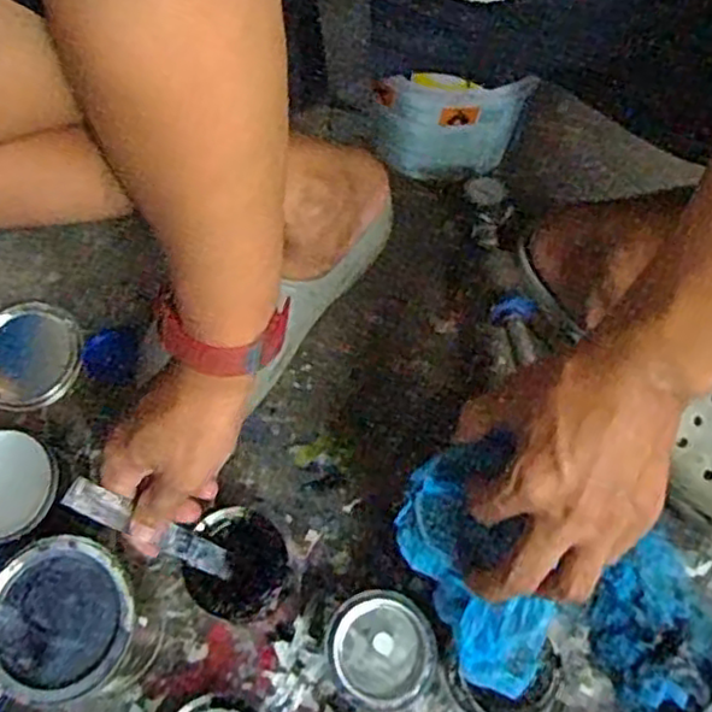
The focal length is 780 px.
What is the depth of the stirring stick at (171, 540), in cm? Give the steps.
Edge pixels: (67, 489), (231, 570)
Real size ≈ 12.1 cm
Size in the image = √((231 − 67)² + (570 − 489)²) = 183 px
Depth = focal length × real size / size in the image = 780 × 12.1 / 183 = 51.6 cm
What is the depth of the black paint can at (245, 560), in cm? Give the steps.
Edge pixels: (236, 506), (236, 623)
Real size ≈ 8.7 cm
Size in the image = 623 − 506 = 117 px
Depth = focal length × real size / size in the image = 780 × 8.7 / 117 = 58.0 cm
